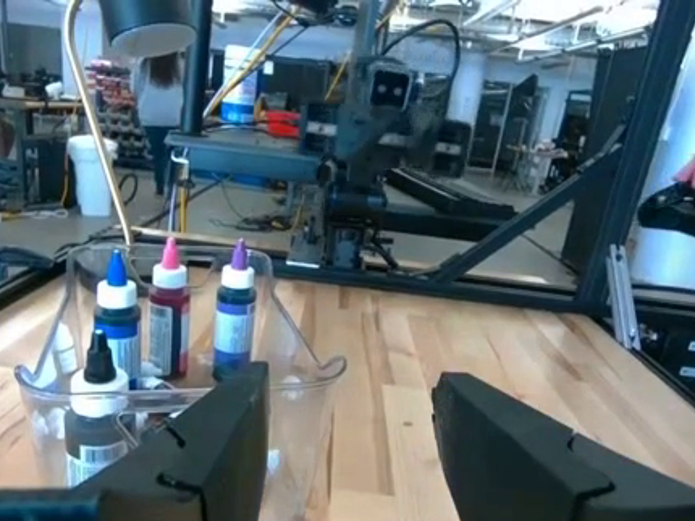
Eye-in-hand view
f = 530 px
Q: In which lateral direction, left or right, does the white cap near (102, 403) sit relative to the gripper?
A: left
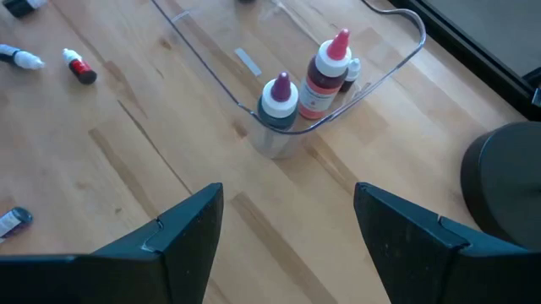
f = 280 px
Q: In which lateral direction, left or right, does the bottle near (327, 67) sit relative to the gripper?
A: right
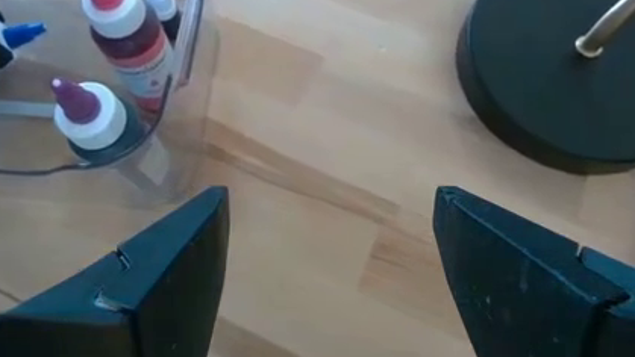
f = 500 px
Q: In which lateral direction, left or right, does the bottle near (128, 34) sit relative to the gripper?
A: left
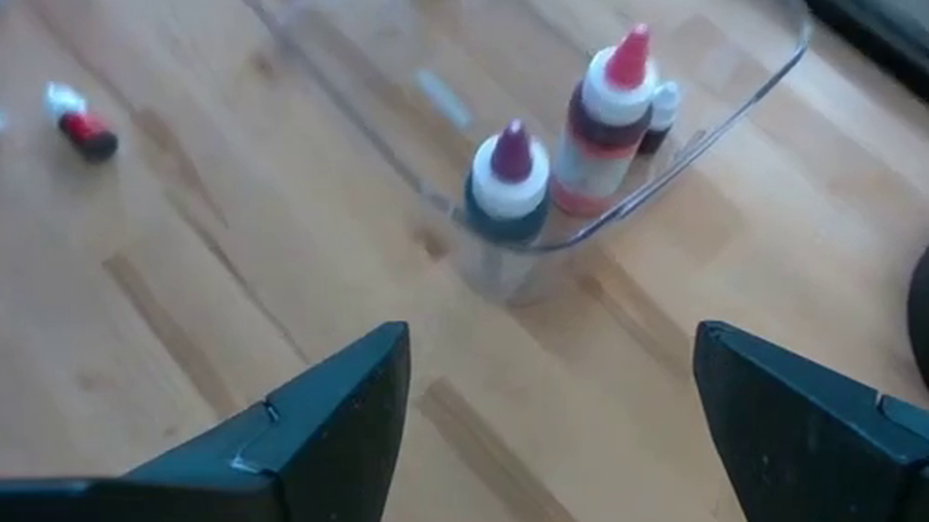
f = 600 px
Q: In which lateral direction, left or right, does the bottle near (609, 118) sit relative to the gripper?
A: right
